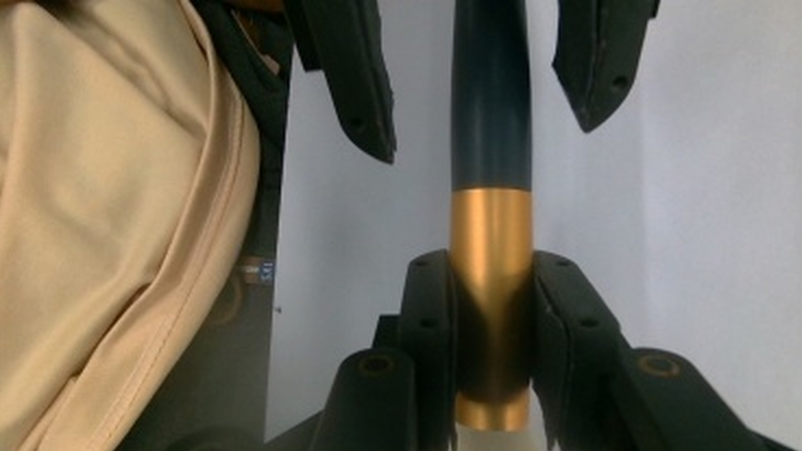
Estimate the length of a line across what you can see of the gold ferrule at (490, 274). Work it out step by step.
Actual span ~ 4.2 cm
Edges: (490, 188), (490, 428)
Span in pixels = 428 - 188 = 240 px
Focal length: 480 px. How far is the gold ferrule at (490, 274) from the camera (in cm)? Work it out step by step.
Distance = focal length * actual span / span in pixels = 480 * 4.2 / 240 = 8.4 cm
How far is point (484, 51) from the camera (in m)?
0.09
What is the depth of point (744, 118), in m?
0.14
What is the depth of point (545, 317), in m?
0.07
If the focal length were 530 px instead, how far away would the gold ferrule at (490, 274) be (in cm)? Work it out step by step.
Distance = focal length * actual span / span in pixels = 530 * 4.2 / 240 = 9.3 cm
